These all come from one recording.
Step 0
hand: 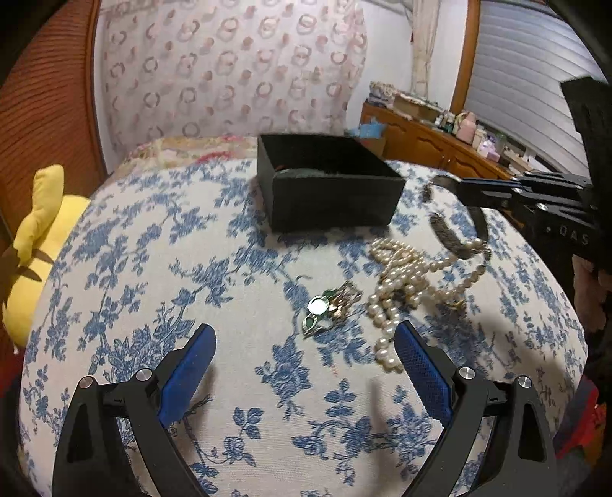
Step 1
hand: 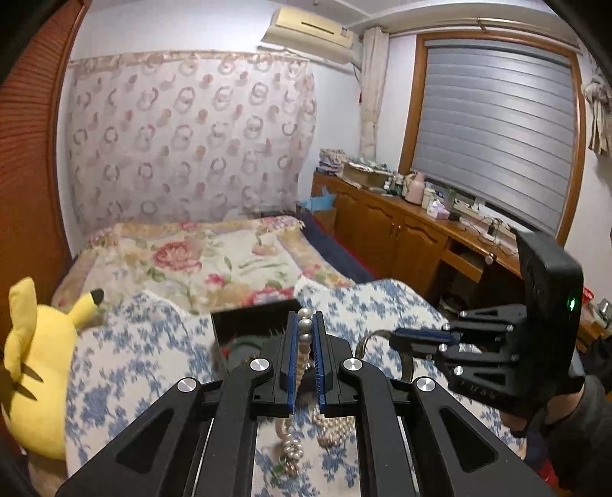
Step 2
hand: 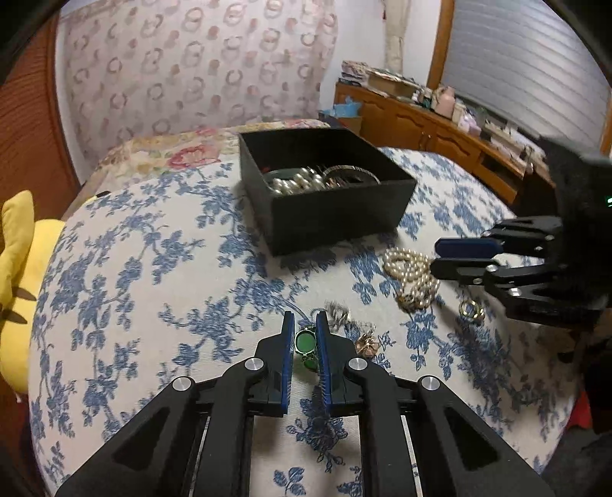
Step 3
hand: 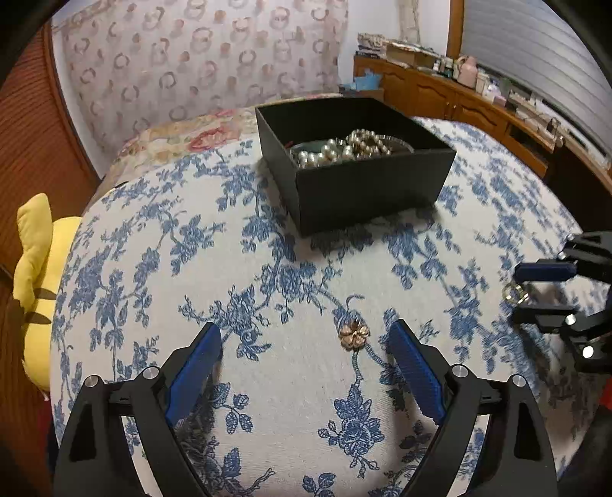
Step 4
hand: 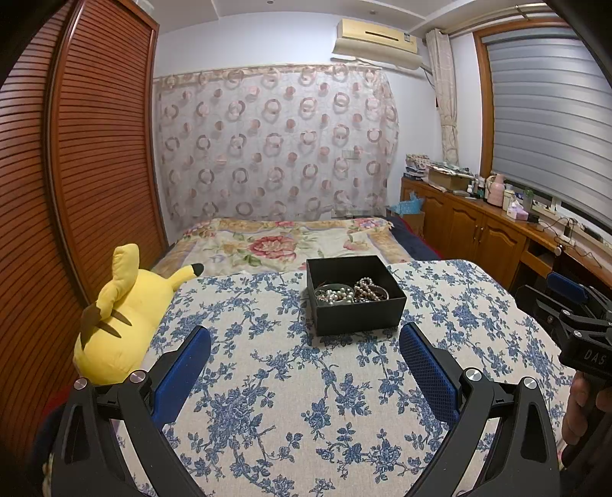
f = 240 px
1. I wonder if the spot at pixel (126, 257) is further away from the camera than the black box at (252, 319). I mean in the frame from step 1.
yep
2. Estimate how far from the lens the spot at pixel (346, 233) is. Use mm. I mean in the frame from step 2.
approximately 194 mm
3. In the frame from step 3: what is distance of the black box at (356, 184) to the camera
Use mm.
approximately 136 mm
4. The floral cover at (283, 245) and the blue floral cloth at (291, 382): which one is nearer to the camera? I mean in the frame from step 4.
the blue floral cloth
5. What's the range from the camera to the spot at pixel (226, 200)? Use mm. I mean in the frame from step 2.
approximately 223 mm
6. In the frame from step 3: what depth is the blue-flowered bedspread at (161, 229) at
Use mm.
approximately 175 mm
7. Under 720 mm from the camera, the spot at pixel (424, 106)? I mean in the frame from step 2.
nope
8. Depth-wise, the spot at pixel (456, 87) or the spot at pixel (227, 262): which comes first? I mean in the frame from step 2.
the spot at pixel (227, 262)
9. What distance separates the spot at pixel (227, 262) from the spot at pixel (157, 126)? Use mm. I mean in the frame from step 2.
approximately 2010 mm
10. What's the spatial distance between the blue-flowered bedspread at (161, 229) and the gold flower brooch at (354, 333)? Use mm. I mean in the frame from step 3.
approximately 173 mm
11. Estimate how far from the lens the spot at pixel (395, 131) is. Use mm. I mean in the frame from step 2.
approximately 1441 mm
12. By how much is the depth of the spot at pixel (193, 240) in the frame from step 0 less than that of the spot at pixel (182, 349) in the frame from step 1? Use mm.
96 mm
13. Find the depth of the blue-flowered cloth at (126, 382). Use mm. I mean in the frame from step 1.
approximately 214 mm
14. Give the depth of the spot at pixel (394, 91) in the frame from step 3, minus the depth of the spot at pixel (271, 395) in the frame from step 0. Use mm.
1257 mm
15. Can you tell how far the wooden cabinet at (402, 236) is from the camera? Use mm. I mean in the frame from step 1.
approximately 1510 mm
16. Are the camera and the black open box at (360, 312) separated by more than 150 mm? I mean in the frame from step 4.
yep
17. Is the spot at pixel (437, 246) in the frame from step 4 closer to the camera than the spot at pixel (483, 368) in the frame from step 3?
nope
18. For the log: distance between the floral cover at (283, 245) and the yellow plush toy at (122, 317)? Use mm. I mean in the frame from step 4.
approximately 926 mm
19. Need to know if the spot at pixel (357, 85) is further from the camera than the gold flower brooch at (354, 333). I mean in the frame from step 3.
yep
